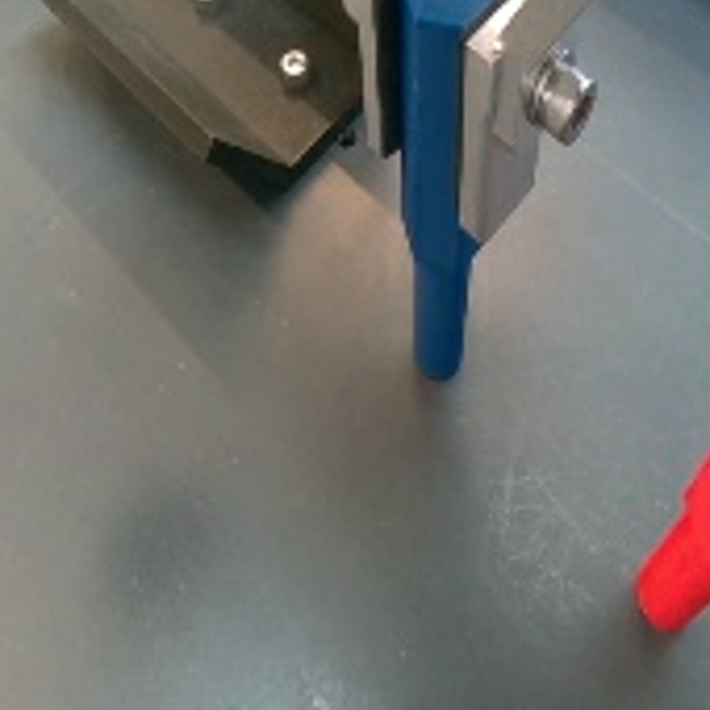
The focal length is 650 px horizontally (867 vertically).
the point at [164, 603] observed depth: 7.0 inches
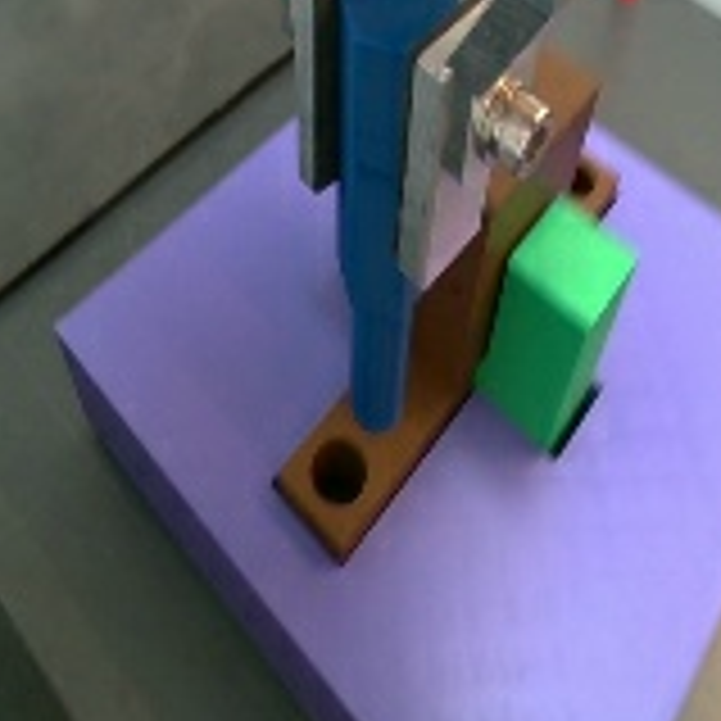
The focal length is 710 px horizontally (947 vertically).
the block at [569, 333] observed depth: 8.7 inches
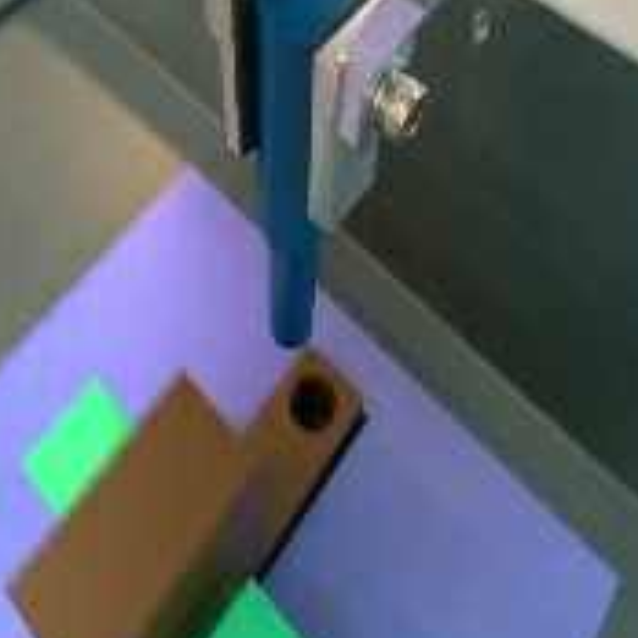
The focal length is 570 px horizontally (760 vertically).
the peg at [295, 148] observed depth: 5.3 inches
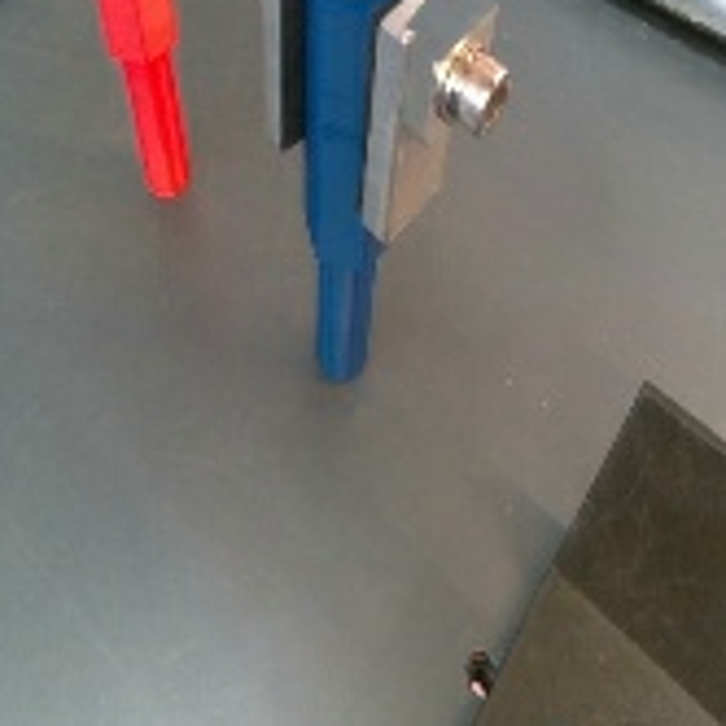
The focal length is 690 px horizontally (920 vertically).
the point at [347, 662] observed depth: 6.7 inches
